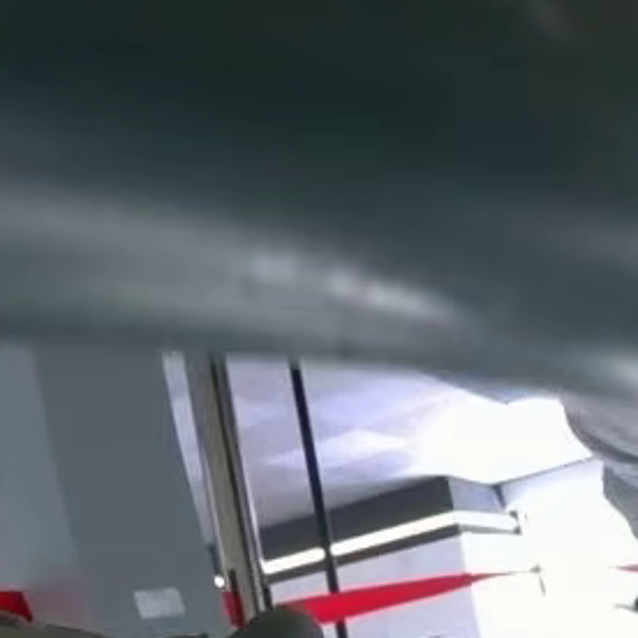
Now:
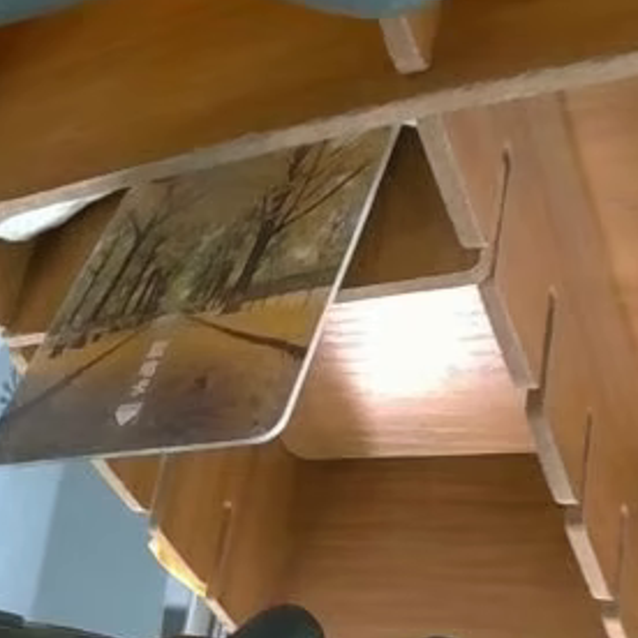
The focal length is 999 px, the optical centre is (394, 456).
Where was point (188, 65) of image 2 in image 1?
out of view
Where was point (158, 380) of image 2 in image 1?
out of view
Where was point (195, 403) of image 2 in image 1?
out of view
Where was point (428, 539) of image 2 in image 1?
out of view
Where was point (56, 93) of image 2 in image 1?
out of view
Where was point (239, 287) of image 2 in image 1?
out of view
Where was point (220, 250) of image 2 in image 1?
out of view
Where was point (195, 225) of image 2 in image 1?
out of view
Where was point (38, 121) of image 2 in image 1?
out of view
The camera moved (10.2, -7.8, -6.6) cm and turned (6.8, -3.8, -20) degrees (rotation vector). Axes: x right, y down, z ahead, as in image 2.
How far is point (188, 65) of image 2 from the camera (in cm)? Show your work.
Same point in image 1: out of view, so can't triangulate
Estimated depth: about 14.2 cm
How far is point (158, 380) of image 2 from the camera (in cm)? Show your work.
Same point in image 1: out of view, so can't triangulate
Estimated depth: about 12.8 cm
